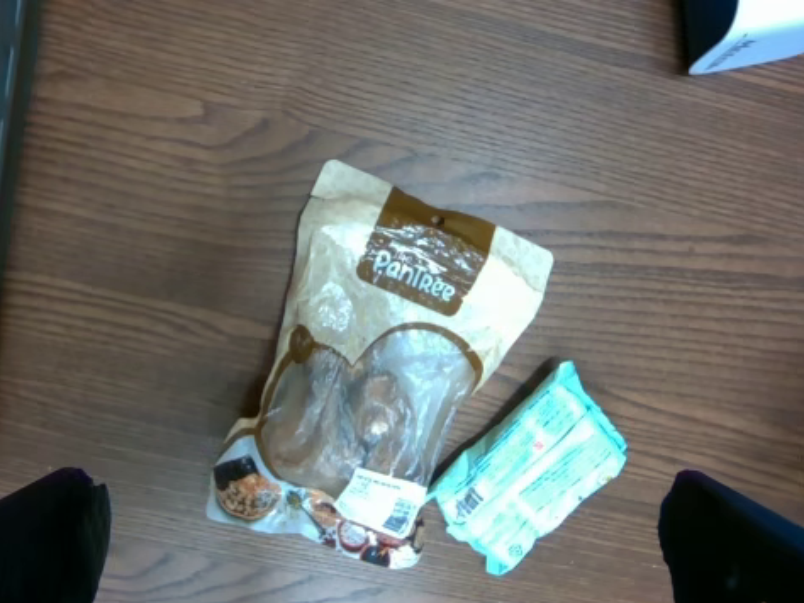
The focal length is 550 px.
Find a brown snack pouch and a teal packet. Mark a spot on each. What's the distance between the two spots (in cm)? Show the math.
Brown snack pouch: at (418, 281), depth ≈ 33.3 cm
Teal packet: at (541, 461), depth ≈ 34.1 cm
Gap in the image plane ≈ 13.6 cm
Depth gap = 34.1 − 33.3 = 0.8 cm
Distance = √(gap in the image plane² + depth gap²) = √(13.6² + 0.8²) = 13.6 cm
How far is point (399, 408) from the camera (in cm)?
33.2
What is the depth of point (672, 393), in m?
0.373
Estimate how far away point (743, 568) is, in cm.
7.4
